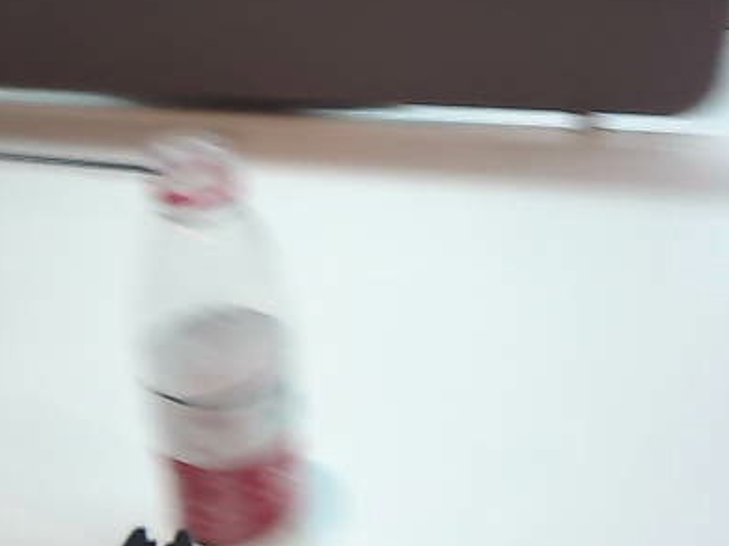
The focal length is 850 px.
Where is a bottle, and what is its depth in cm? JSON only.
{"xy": [215, 334], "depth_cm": 33.1}
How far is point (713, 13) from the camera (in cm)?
67.3
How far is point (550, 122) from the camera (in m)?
0.81
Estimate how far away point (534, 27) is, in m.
0.73
